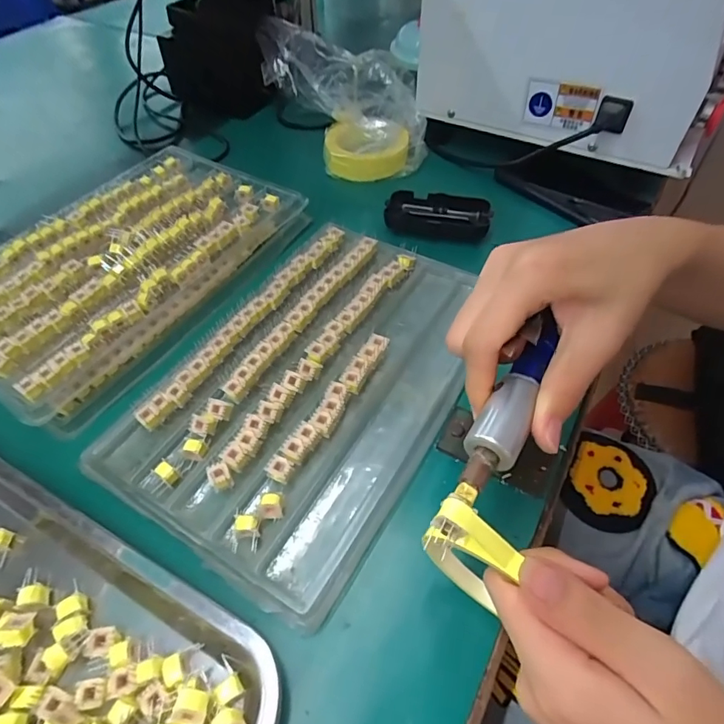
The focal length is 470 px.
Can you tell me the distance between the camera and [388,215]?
0.49 m

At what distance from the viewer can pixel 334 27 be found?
41.63 inches

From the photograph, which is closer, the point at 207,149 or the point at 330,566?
the point at 330,566

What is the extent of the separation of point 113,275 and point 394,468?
296 millimetres

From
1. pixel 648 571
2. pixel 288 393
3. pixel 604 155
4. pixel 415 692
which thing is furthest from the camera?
pixel 604 155

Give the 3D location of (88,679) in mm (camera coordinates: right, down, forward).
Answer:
(-152, 177, 259)

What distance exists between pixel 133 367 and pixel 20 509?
0.13 metres

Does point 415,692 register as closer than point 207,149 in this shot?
Yes

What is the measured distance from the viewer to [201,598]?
0.908 feet

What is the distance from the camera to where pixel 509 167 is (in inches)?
21.30

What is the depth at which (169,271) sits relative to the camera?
0.41 metres

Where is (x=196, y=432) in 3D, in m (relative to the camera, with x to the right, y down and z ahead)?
(-0.121, 0.052, 0.342)

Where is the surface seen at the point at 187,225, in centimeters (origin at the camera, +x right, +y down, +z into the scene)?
(-17.1, -13.4, 45.5)

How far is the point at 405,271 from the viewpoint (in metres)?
0.45

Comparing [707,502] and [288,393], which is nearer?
[288,393]

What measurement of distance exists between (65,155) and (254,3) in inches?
12.87

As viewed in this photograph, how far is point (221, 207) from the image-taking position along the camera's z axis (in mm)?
476

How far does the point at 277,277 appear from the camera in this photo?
1.426 ft

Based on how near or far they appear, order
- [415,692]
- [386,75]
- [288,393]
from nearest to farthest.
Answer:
[415,692], [288,393], [386,75]

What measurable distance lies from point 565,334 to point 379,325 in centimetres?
20.7

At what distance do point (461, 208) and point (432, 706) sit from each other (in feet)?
1.45

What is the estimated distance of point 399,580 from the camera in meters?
0.30

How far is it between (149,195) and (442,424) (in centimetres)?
38.6
